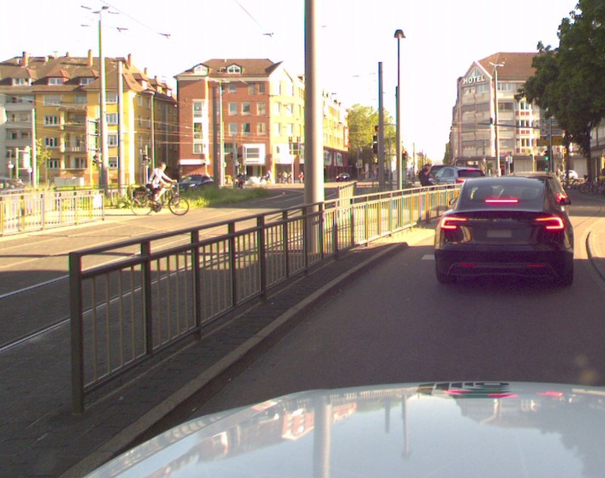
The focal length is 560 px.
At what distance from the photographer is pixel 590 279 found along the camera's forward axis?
7.13 m

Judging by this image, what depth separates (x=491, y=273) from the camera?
6.70 metres

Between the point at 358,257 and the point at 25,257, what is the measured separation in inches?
235

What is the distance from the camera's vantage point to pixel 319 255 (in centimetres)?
854

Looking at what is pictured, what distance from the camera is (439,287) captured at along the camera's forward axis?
6971 mm

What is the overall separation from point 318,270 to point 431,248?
11.4 feet

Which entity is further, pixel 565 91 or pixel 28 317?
pixel 565 91

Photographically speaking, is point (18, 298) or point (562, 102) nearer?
point (18, 298)

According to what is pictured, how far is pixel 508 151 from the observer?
71151 mm

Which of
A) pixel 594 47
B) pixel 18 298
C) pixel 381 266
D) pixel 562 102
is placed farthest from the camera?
pixel 562 102

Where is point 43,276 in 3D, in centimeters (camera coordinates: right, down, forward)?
(-341, 45, 940)

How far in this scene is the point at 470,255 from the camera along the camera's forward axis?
6710 mm

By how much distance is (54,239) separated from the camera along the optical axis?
14.9m

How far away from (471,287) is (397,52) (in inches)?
293

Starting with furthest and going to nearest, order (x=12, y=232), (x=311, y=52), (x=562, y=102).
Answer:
(x=562, y=102), (x=12, y=232), (x=311, y=52)

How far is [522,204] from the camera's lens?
648 centimetres

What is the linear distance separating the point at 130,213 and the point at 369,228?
12250mm

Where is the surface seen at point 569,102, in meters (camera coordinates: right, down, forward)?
(13.49, -6.71, 25.73)

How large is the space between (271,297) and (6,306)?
283 centimetres

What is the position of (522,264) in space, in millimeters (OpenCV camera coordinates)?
(2697, 338, 6532)

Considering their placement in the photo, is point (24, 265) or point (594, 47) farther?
point (594, 47)

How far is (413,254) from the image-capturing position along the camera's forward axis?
33.1 ft

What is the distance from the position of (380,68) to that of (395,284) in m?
19.8
